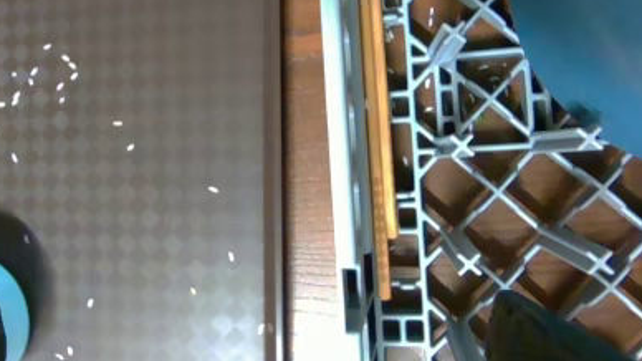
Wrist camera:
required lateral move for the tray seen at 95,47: Left.
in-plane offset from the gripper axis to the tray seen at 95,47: 11.5 cm left, then 2.9 cm down.
